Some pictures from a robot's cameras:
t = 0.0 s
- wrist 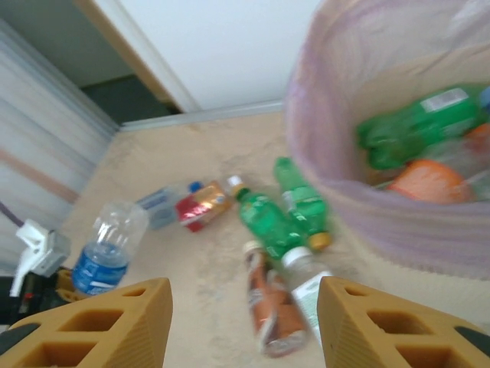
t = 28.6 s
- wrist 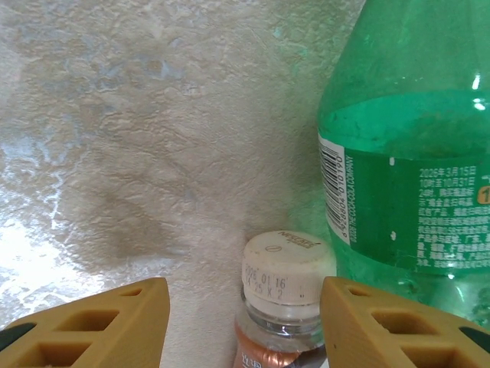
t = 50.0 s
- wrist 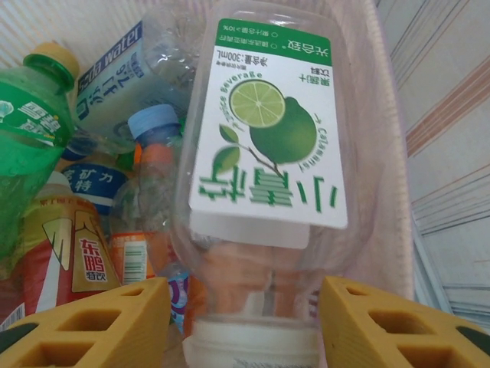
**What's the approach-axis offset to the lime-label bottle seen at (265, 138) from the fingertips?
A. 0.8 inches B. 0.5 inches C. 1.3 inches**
C.

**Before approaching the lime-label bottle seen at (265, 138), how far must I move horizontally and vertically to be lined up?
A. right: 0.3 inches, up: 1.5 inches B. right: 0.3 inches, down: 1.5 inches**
A.

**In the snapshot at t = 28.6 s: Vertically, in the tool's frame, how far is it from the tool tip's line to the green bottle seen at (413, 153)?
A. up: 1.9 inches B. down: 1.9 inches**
A.

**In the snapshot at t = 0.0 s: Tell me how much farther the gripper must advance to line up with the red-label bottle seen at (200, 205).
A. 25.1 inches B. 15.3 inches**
B.

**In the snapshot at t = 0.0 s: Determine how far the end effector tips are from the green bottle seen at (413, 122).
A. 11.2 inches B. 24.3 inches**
A.

